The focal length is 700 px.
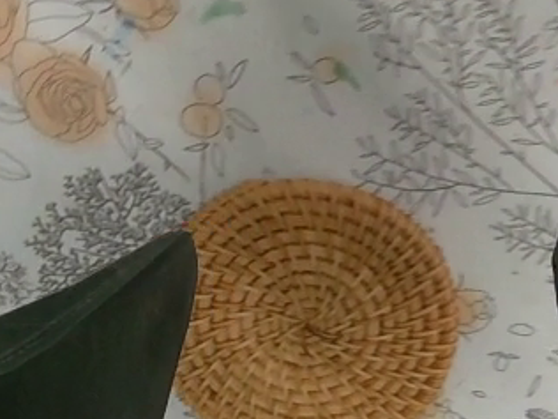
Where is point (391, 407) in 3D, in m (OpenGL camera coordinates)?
(0.038, -0.066, -0.236)

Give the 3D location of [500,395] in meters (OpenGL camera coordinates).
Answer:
(0.076, -0.064, -0.236)

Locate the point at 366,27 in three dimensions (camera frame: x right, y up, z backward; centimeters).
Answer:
(2.7, 5.5, -20.6)

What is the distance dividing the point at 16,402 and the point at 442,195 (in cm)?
15.9

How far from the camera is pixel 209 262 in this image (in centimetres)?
23.0

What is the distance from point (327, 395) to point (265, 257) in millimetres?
53

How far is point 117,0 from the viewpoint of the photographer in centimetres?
21.3

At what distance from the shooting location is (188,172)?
0.23 metres

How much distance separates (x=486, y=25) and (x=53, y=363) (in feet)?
0.53

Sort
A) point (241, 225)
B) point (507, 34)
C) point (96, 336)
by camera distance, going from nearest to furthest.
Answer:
point (96, 336) < point (507, 34) < point (241, 225)

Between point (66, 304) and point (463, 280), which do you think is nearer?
point (66, 304)

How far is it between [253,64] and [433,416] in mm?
134

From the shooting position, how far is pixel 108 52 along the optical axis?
218 millimetres

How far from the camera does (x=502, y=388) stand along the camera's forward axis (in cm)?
23.5

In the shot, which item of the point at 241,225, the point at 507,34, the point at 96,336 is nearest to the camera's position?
the point at 96,336

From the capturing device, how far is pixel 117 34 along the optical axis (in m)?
0.22

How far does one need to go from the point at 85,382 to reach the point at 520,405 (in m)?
0.18

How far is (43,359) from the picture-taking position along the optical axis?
9.0cm

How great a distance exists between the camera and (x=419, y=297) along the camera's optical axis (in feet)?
0.74

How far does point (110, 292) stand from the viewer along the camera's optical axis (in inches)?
4.38

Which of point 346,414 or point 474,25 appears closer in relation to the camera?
point 474,25

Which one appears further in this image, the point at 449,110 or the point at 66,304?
the point at 449,110

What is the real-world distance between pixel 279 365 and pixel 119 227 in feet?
0.23
